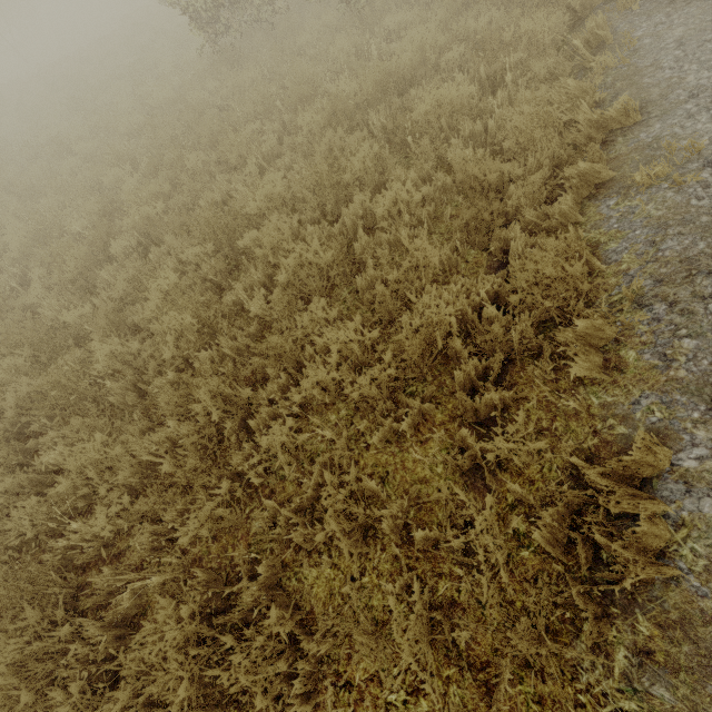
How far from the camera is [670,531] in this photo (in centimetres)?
192

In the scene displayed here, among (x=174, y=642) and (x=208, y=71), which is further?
(x=208, y=71)

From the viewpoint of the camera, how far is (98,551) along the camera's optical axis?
322 cm

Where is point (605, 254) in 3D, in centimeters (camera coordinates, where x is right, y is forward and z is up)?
(212, 302, 86)

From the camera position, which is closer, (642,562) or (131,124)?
(642,562)

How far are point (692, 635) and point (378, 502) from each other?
1.81m

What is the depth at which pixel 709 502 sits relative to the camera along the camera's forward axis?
6.07 feet

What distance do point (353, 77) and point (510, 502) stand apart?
677cm

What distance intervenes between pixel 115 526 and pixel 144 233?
16.1 feet

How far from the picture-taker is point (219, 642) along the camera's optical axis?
2.41m

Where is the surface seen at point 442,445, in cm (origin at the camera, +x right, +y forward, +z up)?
(69, 287, -72)

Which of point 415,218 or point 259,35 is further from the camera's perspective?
point 259,35

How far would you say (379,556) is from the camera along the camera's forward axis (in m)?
2.60

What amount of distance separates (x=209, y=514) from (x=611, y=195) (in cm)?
438

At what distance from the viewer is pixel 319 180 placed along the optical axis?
453 centimetres

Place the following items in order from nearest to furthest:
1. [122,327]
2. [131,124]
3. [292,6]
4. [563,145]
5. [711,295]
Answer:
[711,295] → [563,145] → [122,327] → [131,124] → [292,6]

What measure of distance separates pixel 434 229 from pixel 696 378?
2838 mm

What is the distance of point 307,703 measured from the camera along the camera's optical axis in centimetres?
219

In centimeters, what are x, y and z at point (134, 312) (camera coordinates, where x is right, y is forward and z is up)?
(-294, 471, 58)

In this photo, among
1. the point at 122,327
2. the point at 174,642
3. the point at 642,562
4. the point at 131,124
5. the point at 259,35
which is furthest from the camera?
the point at 259,35

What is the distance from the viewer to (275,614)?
2.30 meters

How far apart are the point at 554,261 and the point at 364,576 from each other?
2.77 m

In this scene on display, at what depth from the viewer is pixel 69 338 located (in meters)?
5.07
